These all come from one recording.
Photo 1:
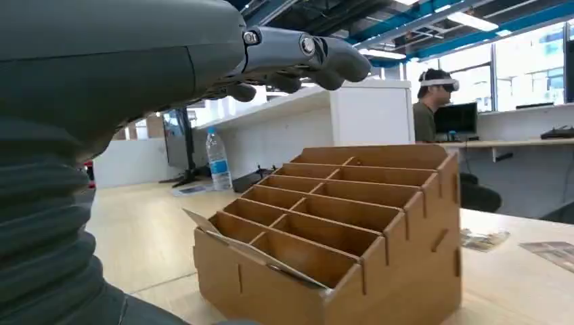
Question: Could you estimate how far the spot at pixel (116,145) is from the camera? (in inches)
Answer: 47.5 in

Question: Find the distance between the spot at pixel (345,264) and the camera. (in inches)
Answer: 6.8 in

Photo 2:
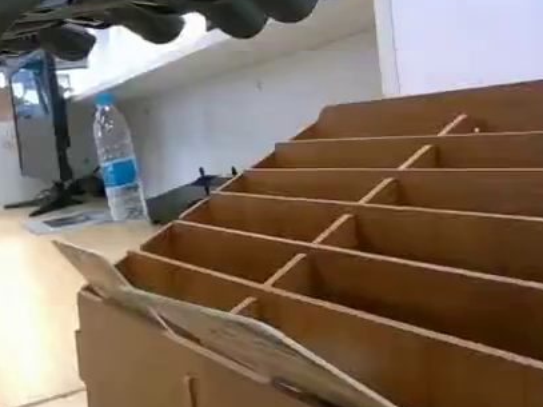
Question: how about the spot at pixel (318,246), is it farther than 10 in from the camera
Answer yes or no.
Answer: no

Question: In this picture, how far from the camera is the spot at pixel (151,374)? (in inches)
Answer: 7.4 in

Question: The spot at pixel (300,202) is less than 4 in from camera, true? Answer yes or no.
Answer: no

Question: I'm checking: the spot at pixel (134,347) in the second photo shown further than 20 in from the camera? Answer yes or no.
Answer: no

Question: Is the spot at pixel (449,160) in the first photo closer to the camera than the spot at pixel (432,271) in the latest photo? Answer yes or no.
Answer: no

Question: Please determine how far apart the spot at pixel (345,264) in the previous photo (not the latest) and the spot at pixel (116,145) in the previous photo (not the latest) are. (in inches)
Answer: 50.9 in

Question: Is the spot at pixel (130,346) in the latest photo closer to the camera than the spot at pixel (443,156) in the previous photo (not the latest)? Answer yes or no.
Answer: yes

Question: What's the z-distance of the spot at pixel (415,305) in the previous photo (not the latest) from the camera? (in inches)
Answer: 7.8 in

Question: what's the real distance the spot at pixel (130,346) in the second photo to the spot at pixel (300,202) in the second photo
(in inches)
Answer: 3.3 in

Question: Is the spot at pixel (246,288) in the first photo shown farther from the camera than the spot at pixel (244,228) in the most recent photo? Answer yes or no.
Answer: no

